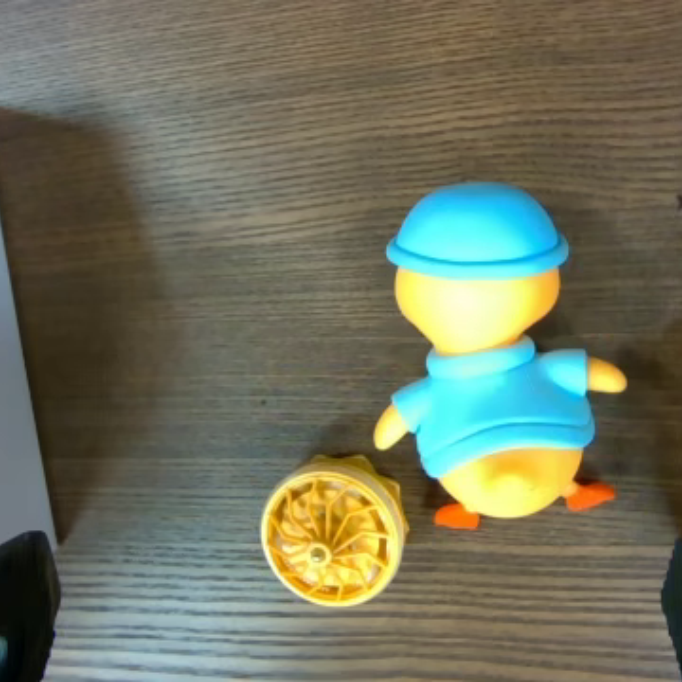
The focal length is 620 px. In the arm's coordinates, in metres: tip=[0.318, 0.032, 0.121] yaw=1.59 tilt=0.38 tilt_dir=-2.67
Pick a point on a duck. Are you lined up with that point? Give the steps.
Duck: pixel (495, 410)
Spot straight below the gripper: (420, 423)
Gap right in the picture: about 0.023 m
Gap up in the picture: about 0.007 m
Picture right, in the arm's axes = (cos(yaw), sin(yaw)) = (cos(1.59), sin(1.59)) = (-0.019, 1.000)
Picture up, in the arm's axes = (-sin(yaw), cos(yaw)) = (-1.000, -0.019)
Move = gap right * picture right + gap up * picture up = 0.023 * (-0.019, 1.000) + 0.007 * (-1.000, -0.019) = (-0.007, 0.023) m
New position = tip + move = (0.318, 0.032) + (-0.007, 0.023) = (0.311, 0.055) m
Distance to move = sqrt((-0.007)^2 + 0.023^2) = 0.024 m
Lined up (within 0.02 m)? 0.024 >= 0.02, so no
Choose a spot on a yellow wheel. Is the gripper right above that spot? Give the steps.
Yellow wheel: pixel (336, 527)
Spot straight below the gripper: (420, 423)
Gap right in the picture: about -0.029 m
Gap up in the picture: about -0.041 m
Picture right, in the arm's axes = (cos(yaw), sin(yaw)) = (cos(1.59), sin(1.59)) = (-0.019, 1.000)
Picture up, in the arm's axes = (-sin(yaw), cos(yaw)) = (-1.000, -0.019)
Move = gap right * picture right + gap up * picture up = -0.029 * (-0.019, 1.000) + (-0.041) * (-1.000, -0.019) = (0.042, -0.028) m
New position = tip + move = (0.318, 0.032) + (0.042, -0.028) = (0.360, 0.004) m
Distance to move = sqrt(0.042^2 + (-0.028)^2) = 0.050 m
Lined up (within 0.02 m)? 0.050 >= 0.02, so no
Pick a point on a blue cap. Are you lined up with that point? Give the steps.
Blue cap: pixel (478, 233)
Spot straight below the gripper: (420, 423)
Gap right in the picture: about 0.017 m
Gap up in the picture: about 0.057 m
Picture right, in the arm's axes = (cos(yaw), sin(yaw)) = (cos(1.59), sin(1.59)) = (-0.019, 1.000)
Picture up, in the arm's axes = (-sin(yaw), cos(yaw)) = (-1.000, -0.019)
Move = gap right * picture right + gap up * picture up = 0.017 * (-0.019, 1.000) + 0.057 * (-1.000, -0.019) = (-0.057, 0.016) m
New position = tip + move = (0.318, 0.032) + (-0.057, 0.016) = (0.261, 0.048) m
Distance to move = sqrt((-0.057)^2 + 0.016^2) = 0.059 m
Lined up (within 0.02 m)? 0.059 >= 0.02, so no
